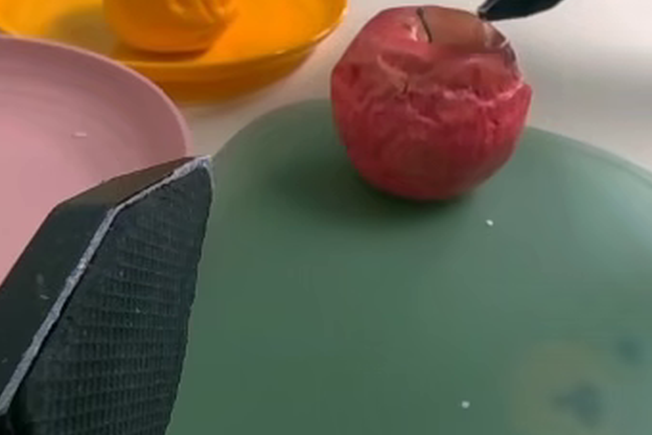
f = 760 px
For a two-finger grasp, how wide is the pink-red apple located at (432, 96)?
2.8 inches
